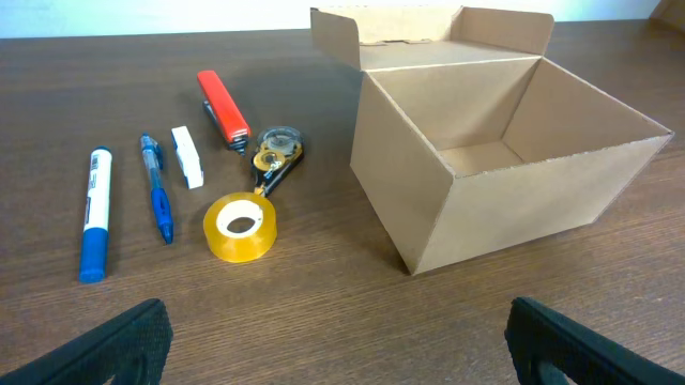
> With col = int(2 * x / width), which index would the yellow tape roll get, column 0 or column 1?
column 0
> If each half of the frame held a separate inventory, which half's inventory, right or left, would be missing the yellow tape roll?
right
